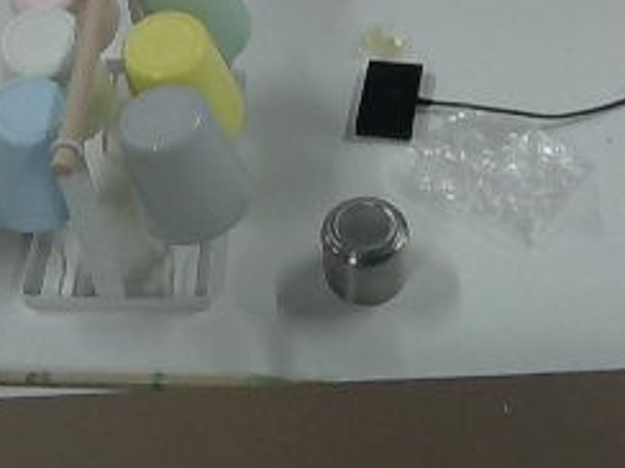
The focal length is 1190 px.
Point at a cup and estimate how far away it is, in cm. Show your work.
Pixel: (170, 47)
Opposite edges: (126, 37), (238, 87)
Apparent span = √((238 - 126)² + (87 - 37)²) = 123 px
True span ≈ 8.1 cm
Distance from the camera = focal length × true span / apparent span = 1190 × 8.1 / 123 = 78.4 cm
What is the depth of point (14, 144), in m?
0.745
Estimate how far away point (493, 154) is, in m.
0.864
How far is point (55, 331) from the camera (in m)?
0.809
